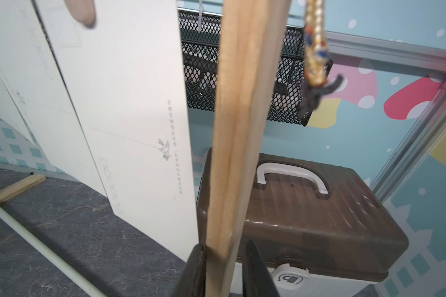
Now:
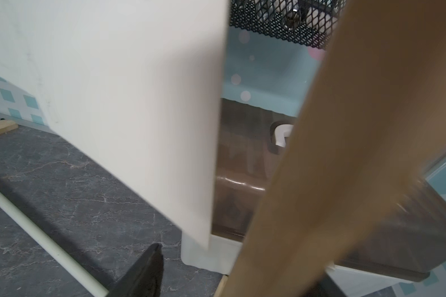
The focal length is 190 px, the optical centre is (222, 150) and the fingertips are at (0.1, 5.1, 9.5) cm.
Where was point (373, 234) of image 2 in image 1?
[333, 246]
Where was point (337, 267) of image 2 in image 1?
[312, 275]
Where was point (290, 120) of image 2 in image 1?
[276, 159]
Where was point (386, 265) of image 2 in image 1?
[352, 270]
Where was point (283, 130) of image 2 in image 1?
[264, 168]
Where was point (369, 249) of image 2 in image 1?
[335, 258]
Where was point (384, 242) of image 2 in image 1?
[345, 252]
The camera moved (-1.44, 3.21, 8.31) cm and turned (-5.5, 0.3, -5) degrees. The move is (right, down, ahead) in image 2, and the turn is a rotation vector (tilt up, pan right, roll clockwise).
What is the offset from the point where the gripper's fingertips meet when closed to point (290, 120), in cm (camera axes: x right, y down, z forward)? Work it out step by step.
In image 1: (276, 159)
Lens distortion: small, but non-square pixels can throw off triangulation
Estimated depth ≈ 31.0 cm
Right of the camera ≈ 11.1 cm
Down from the camera ≈ -4.5 cm
From the fingertips = (right, down, depth) − fingertips = (11.1, -4.5, 31.0) − (0.1, 5.1, 9.5) = (11.0, -9.6, 21.5) cm
Between the fingers? no
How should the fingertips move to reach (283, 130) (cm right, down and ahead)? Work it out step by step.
In image 1: (264, 168)
Lens distortion: small, but non-square pixels can throw off triangulation
Estimated depth ≈ 28.1 cm
Right of the camera ≈ 9.1 cm
Down from the camera ≈ -2.7 cm
From the fingertips = (right, down, depth) − fingertips = (9.1, -2.7, 28.1) − (0.1, 5.1, 9.5) = (9.0, -7.8, 18.6) cm
Between the fingers? no
